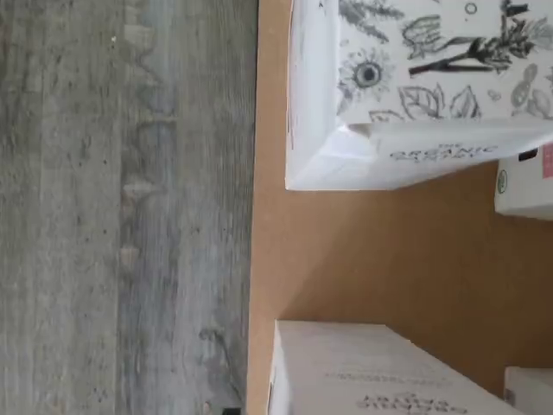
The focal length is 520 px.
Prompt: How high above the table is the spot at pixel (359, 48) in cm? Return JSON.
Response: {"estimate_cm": 18.4}

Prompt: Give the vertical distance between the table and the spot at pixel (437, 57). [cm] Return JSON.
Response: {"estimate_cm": 18.6}

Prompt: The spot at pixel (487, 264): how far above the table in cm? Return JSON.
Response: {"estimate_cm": 0.0}

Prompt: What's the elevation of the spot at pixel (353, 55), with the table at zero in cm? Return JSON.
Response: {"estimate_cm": 18.3}

